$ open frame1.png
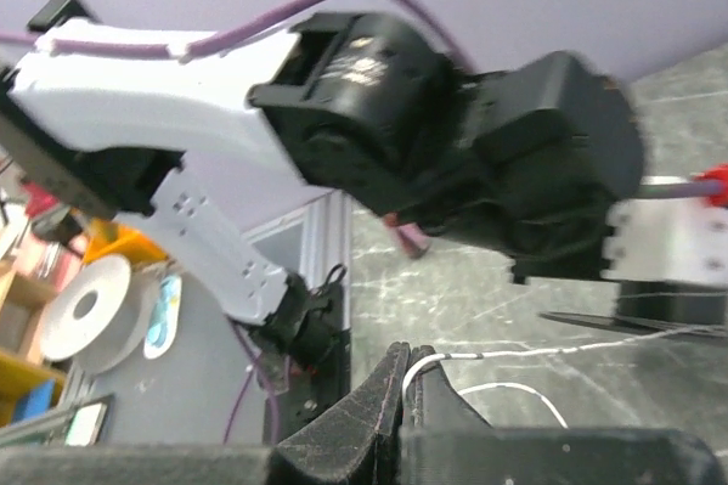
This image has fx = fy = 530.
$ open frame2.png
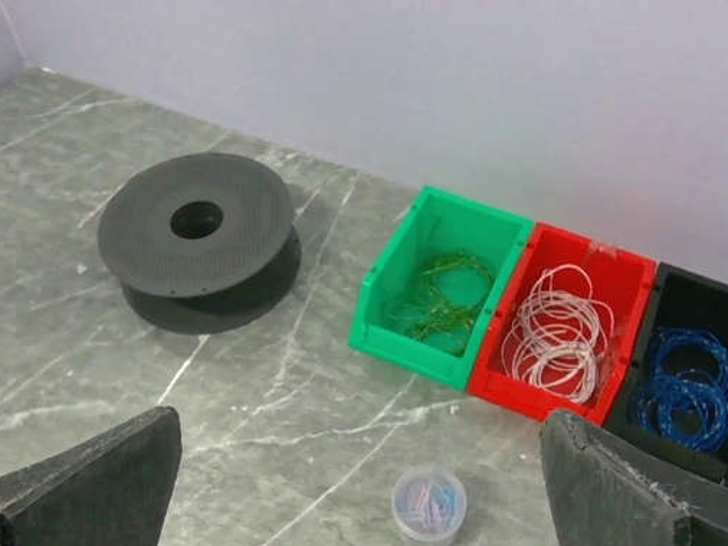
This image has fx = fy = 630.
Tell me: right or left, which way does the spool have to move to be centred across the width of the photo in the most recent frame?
right
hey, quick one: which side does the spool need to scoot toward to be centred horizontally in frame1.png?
right
